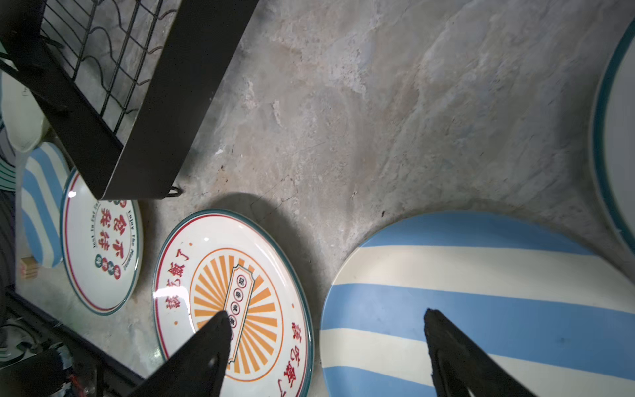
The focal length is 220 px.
How far does the arm still need to advance before the fingertips are even with the striped plate at (536, 298)? I need it in inches. Number only. -> 1.1
In the tool frame, what's the up/down move from the current aim to the dish rack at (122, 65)? I need it in inches. Number only. Use signs: + is up. -> 3.8
How much lateral travel brings the tool tip in line with the striped plate at (536, 298)? I need it in inches. Number only. Count left as positive. -> -4.9
I need to center on the dish rack. Shift left or right? -> left
Suppose you drive the end effector forward by 15 inches. Would you still come up short of the dish rack? -> No.
